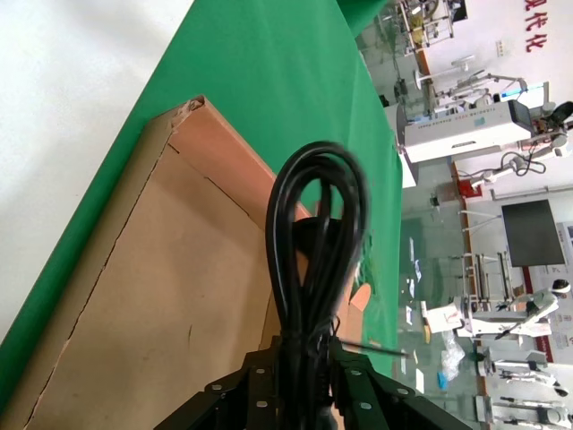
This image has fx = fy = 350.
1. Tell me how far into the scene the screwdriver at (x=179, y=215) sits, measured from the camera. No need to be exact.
I can't spot any screwdriver.
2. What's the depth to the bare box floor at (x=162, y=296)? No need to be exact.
0.2 m.
